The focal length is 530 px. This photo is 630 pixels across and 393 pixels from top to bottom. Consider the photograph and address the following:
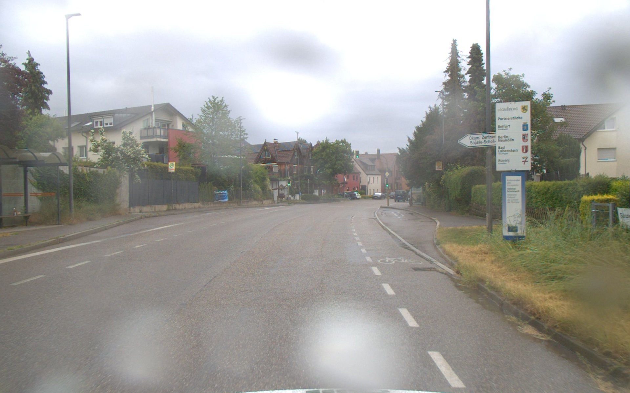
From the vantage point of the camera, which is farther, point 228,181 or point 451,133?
point 228,181

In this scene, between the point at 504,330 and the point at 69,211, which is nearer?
the point at 504,330

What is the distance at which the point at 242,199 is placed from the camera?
52.8 metres

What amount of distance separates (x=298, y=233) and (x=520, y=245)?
13.1 m

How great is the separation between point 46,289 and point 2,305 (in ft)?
4.05

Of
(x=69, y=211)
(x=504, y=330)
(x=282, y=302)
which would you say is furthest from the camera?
(x=69, y=211)

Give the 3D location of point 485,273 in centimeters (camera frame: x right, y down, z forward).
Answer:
(274, 127, 876)

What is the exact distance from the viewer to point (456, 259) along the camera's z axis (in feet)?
37.8

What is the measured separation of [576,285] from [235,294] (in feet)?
16.0

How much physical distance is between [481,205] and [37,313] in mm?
24536

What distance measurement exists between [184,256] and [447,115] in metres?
37.7

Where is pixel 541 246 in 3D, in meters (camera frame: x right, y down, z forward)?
(3.54, 0.81, 8.47)

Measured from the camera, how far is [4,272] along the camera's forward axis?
9.90m

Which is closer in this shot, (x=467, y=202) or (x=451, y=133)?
(x=467, y=202)

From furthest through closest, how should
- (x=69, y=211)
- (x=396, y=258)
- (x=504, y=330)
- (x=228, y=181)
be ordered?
(x=228, y=181)
(x=69, y=211)
(x=396, y=258)
(x=504, y=330)

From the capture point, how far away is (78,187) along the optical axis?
24.9 m

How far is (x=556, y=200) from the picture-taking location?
17.6 metres

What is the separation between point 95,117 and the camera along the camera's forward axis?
58398 millimetres

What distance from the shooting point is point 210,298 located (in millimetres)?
7821

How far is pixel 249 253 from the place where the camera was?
13821 millimetres

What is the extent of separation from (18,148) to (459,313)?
1943 centimetres

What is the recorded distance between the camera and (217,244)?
16104 millimetres

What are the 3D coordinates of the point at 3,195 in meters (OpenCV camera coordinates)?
(-11.58, 0.07, 19.36)
